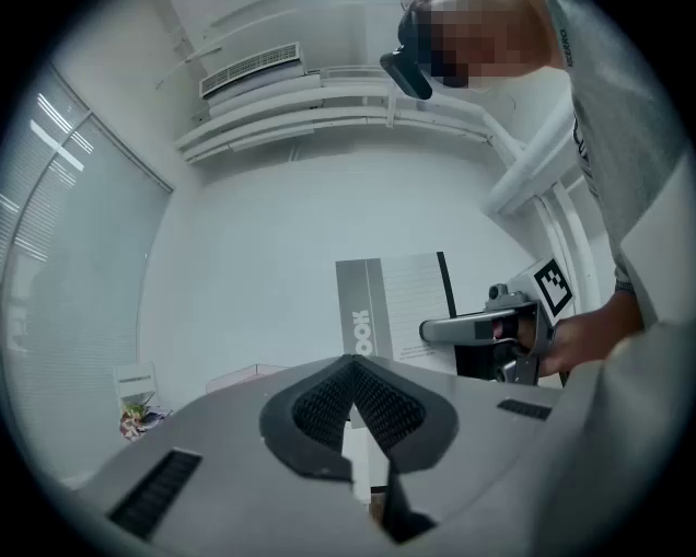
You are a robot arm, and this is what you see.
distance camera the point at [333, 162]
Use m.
1.252m
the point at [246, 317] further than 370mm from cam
Yes
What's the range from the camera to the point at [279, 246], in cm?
105.6cm
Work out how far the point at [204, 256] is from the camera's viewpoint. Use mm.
1066mm
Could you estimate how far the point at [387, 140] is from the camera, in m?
1.305m
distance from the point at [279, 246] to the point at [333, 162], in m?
0.885m
